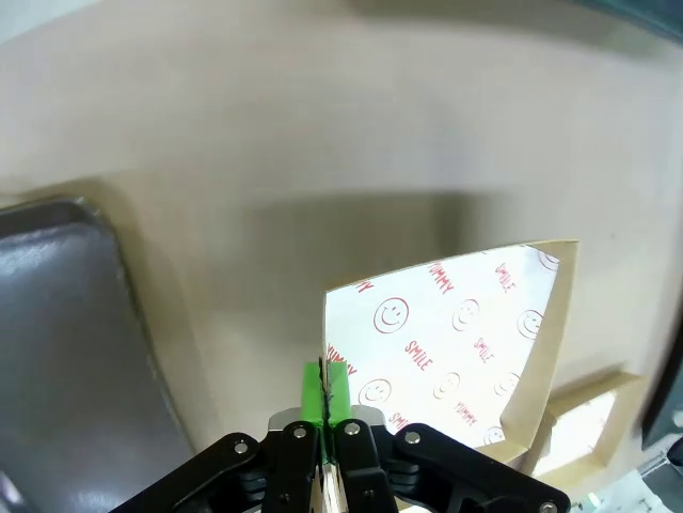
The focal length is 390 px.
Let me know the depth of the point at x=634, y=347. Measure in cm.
Roughly 30.5 cm
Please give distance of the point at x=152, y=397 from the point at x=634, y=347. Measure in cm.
Roughly 43.5 cm
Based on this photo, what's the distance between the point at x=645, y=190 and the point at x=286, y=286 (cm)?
Roughly 29.2 cm
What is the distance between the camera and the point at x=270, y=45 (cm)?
Roughly 17.5 cm
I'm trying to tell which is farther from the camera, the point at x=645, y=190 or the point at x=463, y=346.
The point at x=645, y=190
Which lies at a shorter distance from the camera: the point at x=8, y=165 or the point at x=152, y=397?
The point at x=8, y=165
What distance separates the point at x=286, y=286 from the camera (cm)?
Roughly 22.4 cm
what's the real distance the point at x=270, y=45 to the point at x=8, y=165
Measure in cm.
Roughly 17.3 cm
